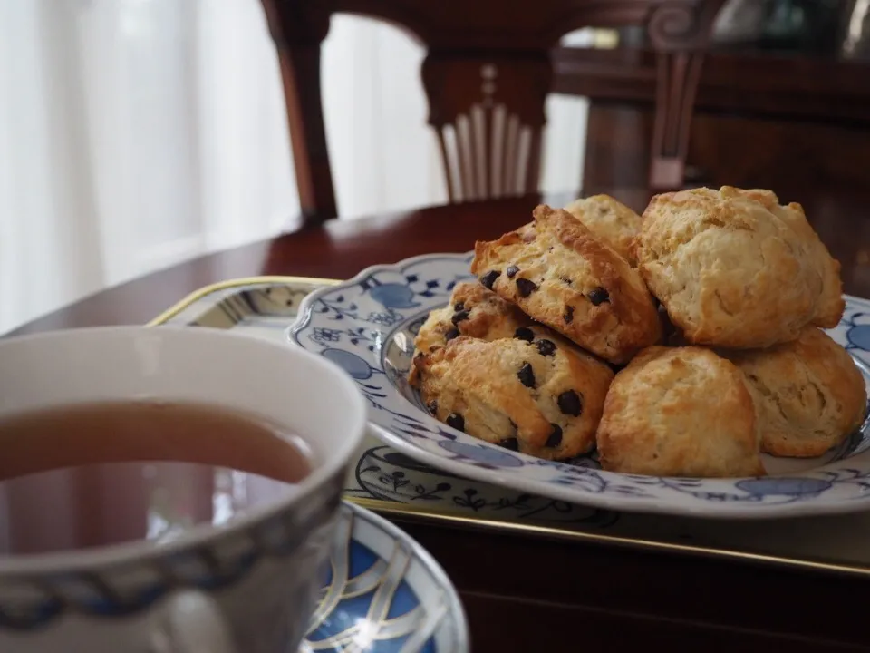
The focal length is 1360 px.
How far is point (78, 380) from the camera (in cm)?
33.5
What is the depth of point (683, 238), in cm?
43.5
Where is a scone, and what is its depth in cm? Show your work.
Position in the image: (736, 268)
Endpoints: (642, 231), (841, 307)
Size in the image = √((841 − 642)² + (307 − 231)²) = 213 px
Real size ≈ 6.7 cm
Distance from the camera = focal length × real size ÷ size in the image = 1360 × 6.7 ÷ 213 = 42.8 cm
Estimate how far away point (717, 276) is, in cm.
41.8
